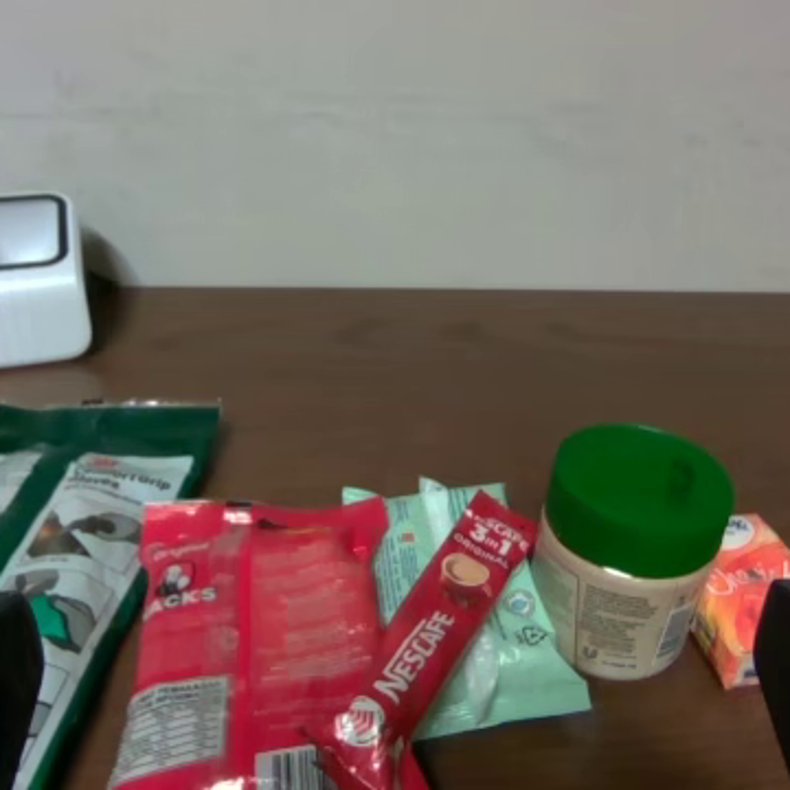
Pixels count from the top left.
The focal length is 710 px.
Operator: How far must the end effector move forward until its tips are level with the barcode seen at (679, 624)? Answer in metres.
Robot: 0.137 m.
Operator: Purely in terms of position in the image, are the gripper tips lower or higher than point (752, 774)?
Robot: Higher.
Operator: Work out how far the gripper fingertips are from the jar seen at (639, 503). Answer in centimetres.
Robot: 17.9 cm.
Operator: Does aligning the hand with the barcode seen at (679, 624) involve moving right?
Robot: Yes.
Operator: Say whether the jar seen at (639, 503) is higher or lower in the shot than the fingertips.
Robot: Higher.
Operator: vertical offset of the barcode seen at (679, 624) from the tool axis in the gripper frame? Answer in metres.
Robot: 0.121 m down.
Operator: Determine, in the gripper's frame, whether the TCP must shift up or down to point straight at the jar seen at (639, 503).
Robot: Down.
